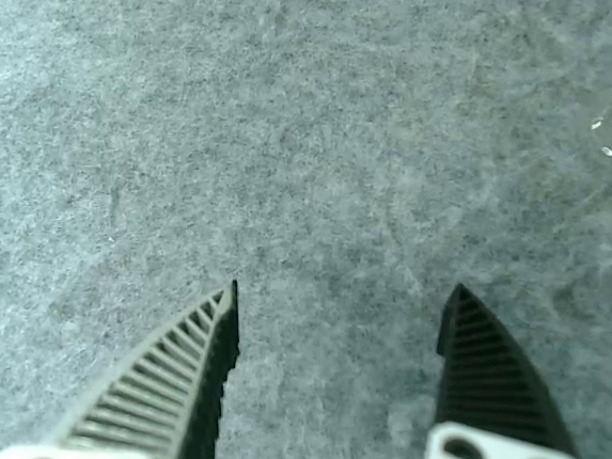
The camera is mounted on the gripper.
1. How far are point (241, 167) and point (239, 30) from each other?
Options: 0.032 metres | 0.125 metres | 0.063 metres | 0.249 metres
0.063 metres
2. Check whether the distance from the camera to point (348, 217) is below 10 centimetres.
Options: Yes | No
No
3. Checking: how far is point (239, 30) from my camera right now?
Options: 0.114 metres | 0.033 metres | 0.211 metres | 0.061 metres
0.211 metres
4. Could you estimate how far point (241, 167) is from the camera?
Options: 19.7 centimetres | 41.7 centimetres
19.7 centimetres
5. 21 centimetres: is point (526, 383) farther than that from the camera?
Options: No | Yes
No
